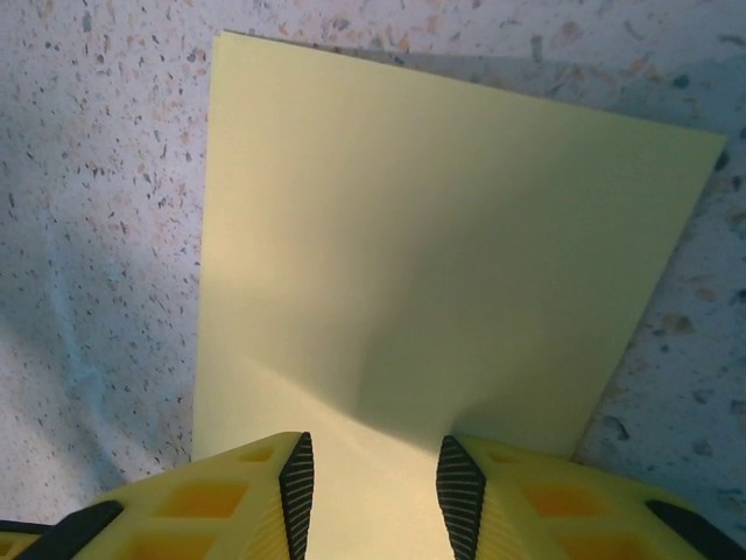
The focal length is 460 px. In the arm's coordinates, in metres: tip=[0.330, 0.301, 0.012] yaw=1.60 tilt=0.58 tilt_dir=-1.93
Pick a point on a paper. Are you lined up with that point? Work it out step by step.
Paper: pixel (443, 233)
Where the gripper would land: (395, 439)
Error right in the picture ≈ 0.009 m
Error up in the picture ≈ 0.045 m
Picture right, in the arm's axes = (cos(yaw), sin(yaw)) = (cos(1.60), sin(1.60)) = (-0.029, 1.000)
Picture up, in the arm's axes = (-sin(yaw), cos(yaw)) = (-1.000, -0.029)
Move = error right × picture right + error up × picture up = 0.009 × (-0.029, 1.000) + 0.045 × (-1.000, -0.029) = (-0.045, 0.008) m
Target = tip + move = (0.330, 0.301) + (-0.045, 0.008) = (0.285, 0.309) m
Distance to move = √((-0.045)² + 0.008²) = 0.046 m
Lined up (within 0.02 m)? 0.046 ≥ 0.02, so no
